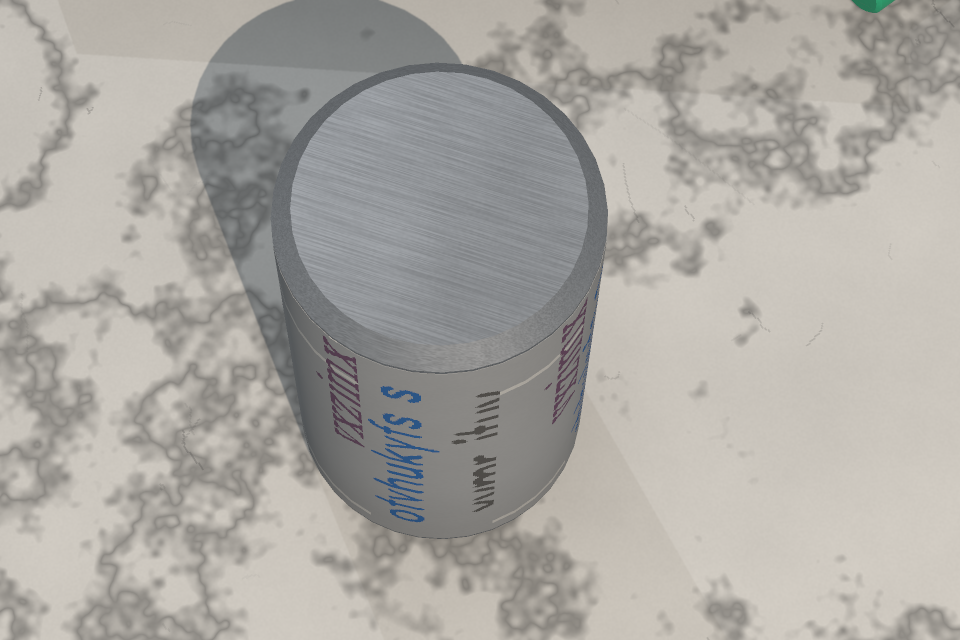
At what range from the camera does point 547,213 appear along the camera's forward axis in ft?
1.63

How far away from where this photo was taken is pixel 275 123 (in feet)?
2.09

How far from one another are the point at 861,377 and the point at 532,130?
14.8 centimetres

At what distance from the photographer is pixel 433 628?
59.2cm

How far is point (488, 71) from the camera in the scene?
0.51 m

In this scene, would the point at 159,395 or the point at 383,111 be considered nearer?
the point at 383,111

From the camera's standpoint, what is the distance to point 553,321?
19.35 inches

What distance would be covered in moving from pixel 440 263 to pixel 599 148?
15.2 centimetres

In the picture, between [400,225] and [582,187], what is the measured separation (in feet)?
0.12

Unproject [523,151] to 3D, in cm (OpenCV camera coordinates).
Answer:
(0.9, -3.3, 50.1)

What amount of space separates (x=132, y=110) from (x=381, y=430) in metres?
0.15

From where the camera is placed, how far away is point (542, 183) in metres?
0.50

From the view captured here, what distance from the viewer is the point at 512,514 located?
592 millimetres

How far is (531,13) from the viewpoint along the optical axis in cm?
64.9

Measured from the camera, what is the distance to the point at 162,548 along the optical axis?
598mm

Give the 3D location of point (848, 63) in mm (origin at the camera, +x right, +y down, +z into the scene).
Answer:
(93, -65, 645)

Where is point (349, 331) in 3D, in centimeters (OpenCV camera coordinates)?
(-2.5, 0.2, 48.9)

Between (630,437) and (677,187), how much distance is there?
0.07 m

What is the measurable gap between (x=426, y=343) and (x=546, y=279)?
0.03 metres

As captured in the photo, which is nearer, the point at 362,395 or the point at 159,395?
the point at 362,395

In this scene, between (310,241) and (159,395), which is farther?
(159,395)
